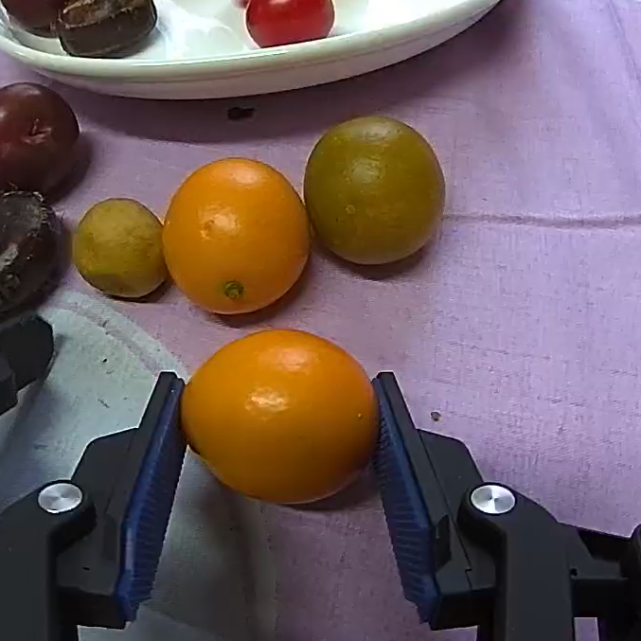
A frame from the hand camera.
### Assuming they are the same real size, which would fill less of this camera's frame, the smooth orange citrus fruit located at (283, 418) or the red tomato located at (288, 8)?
The red tomato.

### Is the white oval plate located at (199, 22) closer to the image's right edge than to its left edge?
No.

